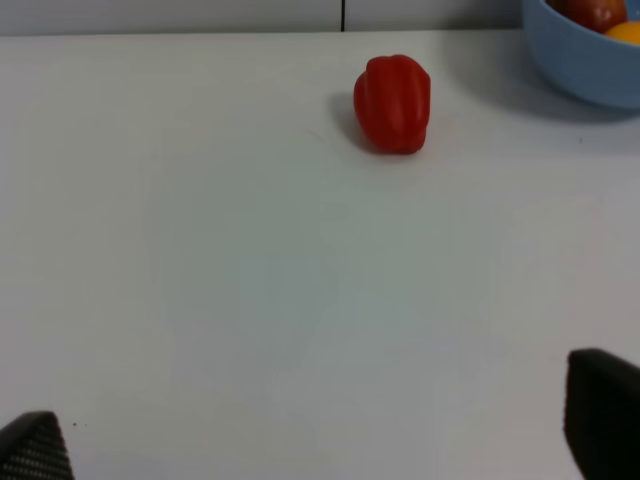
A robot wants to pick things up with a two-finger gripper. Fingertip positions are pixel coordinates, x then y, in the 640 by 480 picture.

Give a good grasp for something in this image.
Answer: [[351, 84], [436, 120]]

